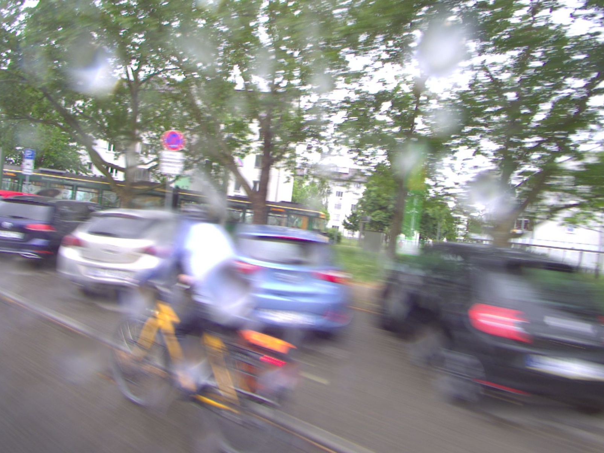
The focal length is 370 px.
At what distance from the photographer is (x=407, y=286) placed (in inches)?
201

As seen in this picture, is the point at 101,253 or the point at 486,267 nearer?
the point at 486,267

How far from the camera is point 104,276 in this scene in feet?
17.8

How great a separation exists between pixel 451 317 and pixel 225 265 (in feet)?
8.33

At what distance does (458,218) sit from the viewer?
21876 millimetres

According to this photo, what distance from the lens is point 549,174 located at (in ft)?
39.5

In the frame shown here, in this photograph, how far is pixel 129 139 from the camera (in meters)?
25.2

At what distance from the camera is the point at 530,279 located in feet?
12.6

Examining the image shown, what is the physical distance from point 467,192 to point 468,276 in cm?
2003

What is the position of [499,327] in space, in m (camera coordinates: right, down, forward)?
(1.78, 0.87, 3.38)

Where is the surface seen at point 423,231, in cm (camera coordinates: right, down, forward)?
(1402, 59, 4364)

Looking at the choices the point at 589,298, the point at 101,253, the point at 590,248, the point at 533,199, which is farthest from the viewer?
the point at 590,248

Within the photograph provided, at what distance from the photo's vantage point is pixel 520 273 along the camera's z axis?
374 cm

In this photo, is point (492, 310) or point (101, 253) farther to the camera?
point (101, 253)

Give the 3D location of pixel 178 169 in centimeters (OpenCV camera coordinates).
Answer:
(-372, -165, 1117)

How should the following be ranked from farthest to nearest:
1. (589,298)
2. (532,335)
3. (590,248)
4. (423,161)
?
1. (590,248)
2. (423,161)
3. (589,298)
4. (532,335)

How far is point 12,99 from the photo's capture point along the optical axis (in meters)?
20.6

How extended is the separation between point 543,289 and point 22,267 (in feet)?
30.6

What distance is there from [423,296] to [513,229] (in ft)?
30.2

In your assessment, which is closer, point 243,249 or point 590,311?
point 243,249

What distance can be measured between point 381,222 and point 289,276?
39.9 meters

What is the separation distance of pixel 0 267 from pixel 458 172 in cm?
2169

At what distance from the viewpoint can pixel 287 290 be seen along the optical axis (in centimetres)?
450
